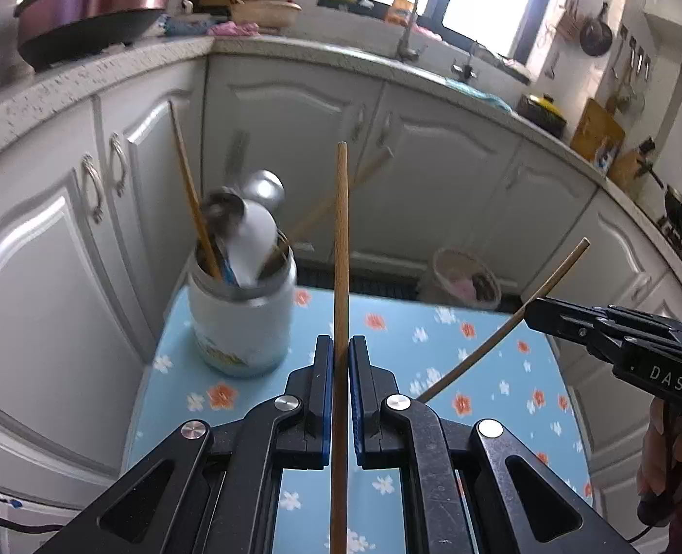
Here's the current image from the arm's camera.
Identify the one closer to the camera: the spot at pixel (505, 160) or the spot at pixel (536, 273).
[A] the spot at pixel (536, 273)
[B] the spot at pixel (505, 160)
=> B
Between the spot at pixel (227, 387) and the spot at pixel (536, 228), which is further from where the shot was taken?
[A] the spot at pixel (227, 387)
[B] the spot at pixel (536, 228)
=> B
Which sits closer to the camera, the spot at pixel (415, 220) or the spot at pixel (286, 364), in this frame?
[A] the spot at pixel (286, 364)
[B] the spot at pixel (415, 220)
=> A
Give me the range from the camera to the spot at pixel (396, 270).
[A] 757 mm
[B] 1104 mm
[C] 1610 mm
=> B
